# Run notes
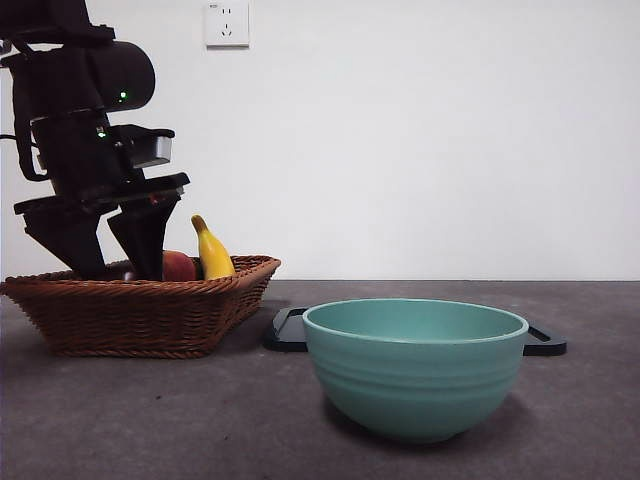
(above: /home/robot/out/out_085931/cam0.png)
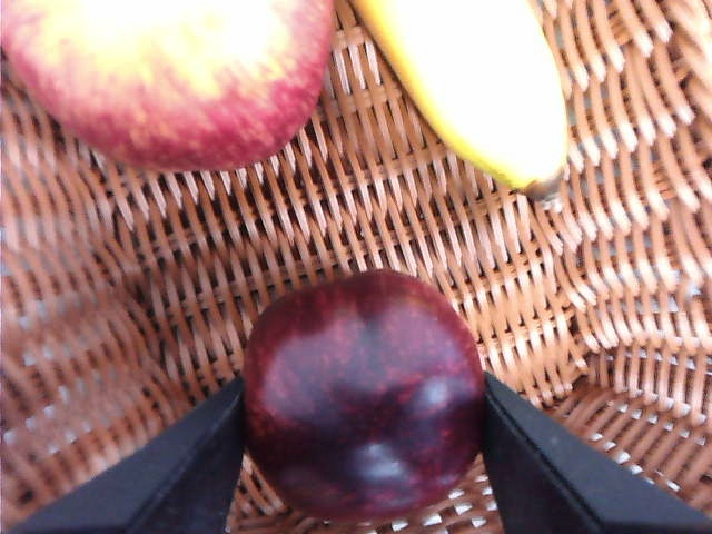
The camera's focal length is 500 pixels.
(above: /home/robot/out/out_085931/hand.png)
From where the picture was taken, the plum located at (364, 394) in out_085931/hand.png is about 10 centimetres away.
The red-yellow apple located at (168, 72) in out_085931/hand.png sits 10 centimetres from the camera.
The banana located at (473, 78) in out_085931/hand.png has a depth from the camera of 13 centimetres.
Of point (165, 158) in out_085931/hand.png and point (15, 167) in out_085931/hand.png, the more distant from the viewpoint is point (15, 167) in out_085931/hand.png.
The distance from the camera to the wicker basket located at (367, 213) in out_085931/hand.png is 17 centimetres.
